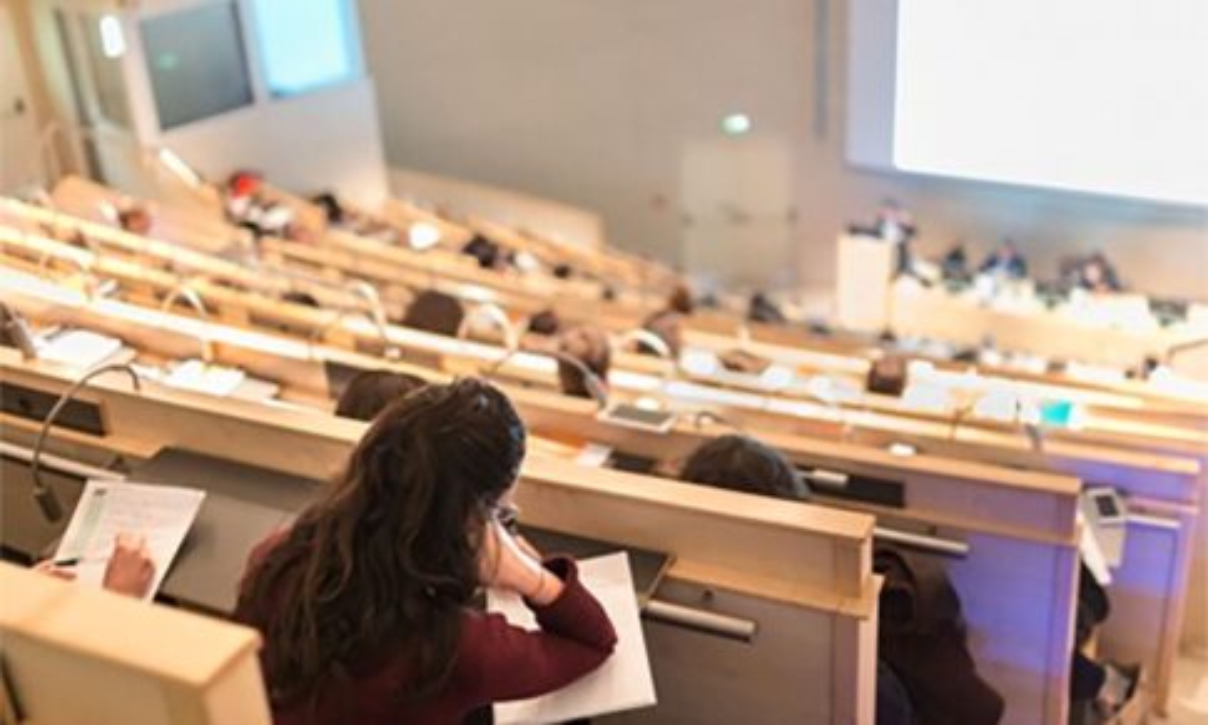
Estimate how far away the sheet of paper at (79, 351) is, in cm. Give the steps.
Edge pixels: (40, 339), (110, 356)
Physical size parallel to the image plane: about 17.9 cm
Size in pixels = sqrt((110 - 40)^2 + (356 - 339)^2) = 72 px
Focal length: about 1410 px
Distance = focal length * physical size / size in pixels = 1410 * 17.9 / 72 = 350.5 cm
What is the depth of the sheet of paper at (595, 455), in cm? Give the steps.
Edge pixels: (576, 454), (609, 461)
Physical size parallel to the image plane: about 7.6 cm
Size in pixels = sqrt((609 - 576)^2 + (461 - 454)^2) = 34 px
Distance = focal length * physical size / size in pixels = 1410 * 7.6 / 34 = 315.2 cm
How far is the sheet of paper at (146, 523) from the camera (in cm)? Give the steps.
Edge pixels: (53, 559), (205, 491)
Physical size parallel to the image plane: about 31.2 cm
Size in pixels = sqrt((205 - 53)^2 + (559 - 491)^2) = 167 px
Distance = focal length * physical size / size in pixels = 1410 * 31.2 / 167 = 263.4 cm
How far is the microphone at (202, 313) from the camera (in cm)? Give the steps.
Edge pixels: (163, 296), (214, 357)
Physical size parallel to the image plane: about 22.3 cm
Size in pixels = sqrt((214 - 163)^2 + (357 - 296)^2) = 80 px
Distance = focal length * physical size / size in pixels = 1410 * 22.3 / 80 = 393.0 cm
